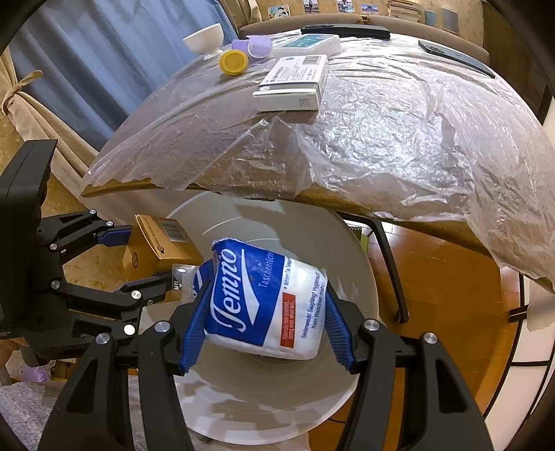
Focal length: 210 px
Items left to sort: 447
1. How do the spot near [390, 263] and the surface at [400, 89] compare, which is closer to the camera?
surface at [400, 89]
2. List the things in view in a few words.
Gripper, blue and white package, table with plastic cover, small boxes, white bowl, blue cloth, wood floor.
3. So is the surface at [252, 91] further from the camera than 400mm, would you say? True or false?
False.
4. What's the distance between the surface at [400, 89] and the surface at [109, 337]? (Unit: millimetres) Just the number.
252
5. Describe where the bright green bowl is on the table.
The bowl on the table is white, not bright green, and it sits near the table's far left edge.
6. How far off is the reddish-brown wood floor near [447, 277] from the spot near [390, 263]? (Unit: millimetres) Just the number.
354
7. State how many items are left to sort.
There are 447 items left to sort.
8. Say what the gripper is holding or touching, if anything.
The gripper is holding a blue and white package with a small red patch.
